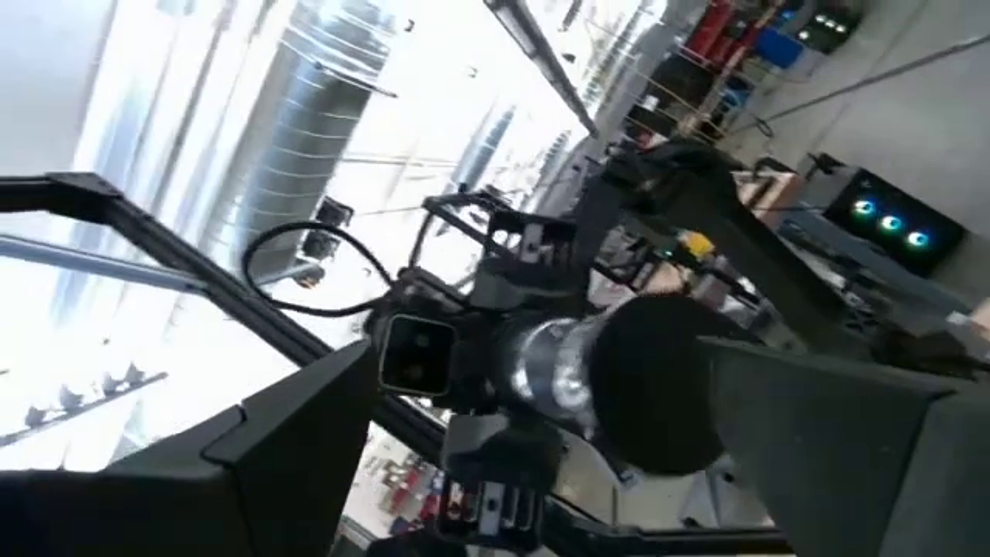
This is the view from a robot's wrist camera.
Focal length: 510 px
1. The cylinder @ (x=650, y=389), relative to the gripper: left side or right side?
right
